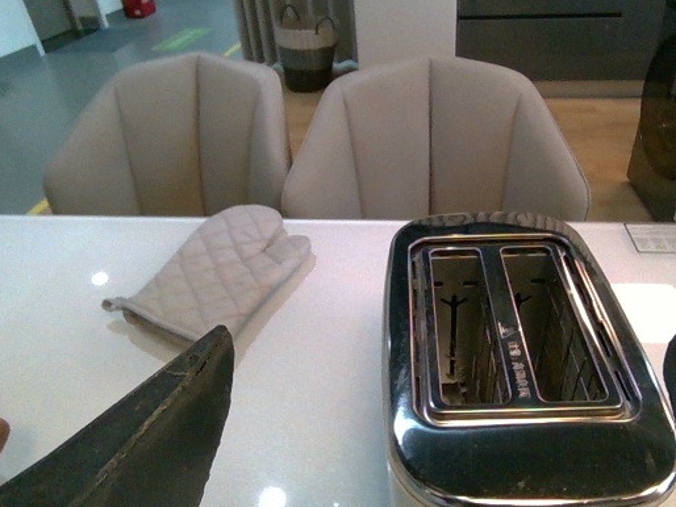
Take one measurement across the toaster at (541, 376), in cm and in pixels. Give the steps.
True size ≈ 15.0 cm
Opposite edges: (383, 376), (654, 376)
Size in pixels = 654 - 383 = 271 px
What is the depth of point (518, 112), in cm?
88.1
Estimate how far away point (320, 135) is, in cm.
86.5
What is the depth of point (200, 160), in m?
1.009
